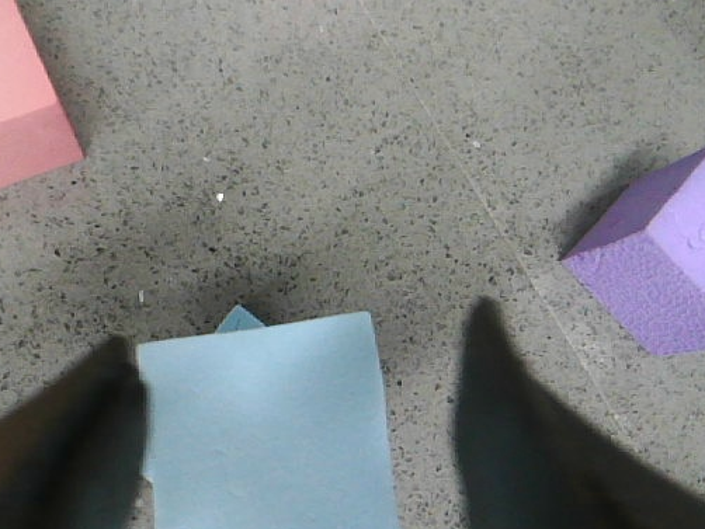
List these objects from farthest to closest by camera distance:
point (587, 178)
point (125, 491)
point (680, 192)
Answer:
point (587, 178), point (680, 192), point (125, 491)

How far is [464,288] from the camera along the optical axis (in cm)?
30.9

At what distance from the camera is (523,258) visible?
318 millimetres

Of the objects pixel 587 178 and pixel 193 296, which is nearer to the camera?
pixel 193 296

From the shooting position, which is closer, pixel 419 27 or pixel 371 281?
pixel 371 281

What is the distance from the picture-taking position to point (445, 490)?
0.960 ft

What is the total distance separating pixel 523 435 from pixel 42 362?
0.22m

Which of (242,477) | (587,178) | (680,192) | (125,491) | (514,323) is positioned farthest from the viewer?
(587,178)

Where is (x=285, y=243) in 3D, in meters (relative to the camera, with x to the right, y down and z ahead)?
(-0.029, -0.009, 0.294)

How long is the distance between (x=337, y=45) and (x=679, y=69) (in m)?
0.18

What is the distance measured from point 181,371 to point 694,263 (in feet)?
0.66

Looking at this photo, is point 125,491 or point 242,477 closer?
point 125,491

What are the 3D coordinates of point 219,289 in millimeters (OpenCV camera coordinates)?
(-55, 10, 284)

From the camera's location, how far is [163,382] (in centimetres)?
16.0

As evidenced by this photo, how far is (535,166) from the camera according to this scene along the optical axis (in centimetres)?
32.8

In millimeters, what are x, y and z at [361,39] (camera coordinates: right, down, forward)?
(4, -105, 319)

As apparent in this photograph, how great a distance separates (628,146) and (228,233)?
19.9 centimetres

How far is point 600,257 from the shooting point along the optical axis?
0.30m

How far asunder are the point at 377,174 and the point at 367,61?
5.5 centimetres

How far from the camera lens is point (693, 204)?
272mm

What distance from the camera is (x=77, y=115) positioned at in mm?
282

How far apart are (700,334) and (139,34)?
0.867 ft

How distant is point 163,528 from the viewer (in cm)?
15.5
